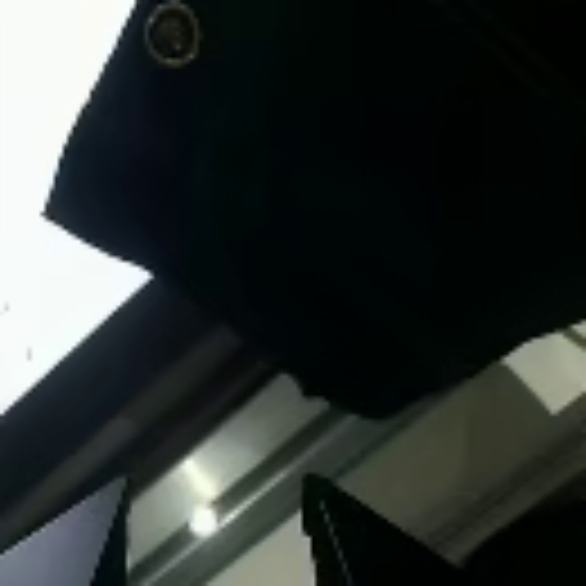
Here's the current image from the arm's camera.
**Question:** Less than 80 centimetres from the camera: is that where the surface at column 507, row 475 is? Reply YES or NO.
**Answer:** YES

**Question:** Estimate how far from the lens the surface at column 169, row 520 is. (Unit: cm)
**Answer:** 46.1 centimetres

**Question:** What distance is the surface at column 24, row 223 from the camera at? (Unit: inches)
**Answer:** 15.8 inches

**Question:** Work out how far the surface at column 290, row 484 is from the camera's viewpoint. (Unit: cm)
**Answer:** 45.5 centimetres

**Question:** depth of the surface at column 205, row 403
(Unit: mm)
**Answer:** 438 millimetres

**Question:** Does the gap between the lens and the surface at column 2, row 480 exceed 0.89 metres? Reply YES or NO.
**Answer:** NO

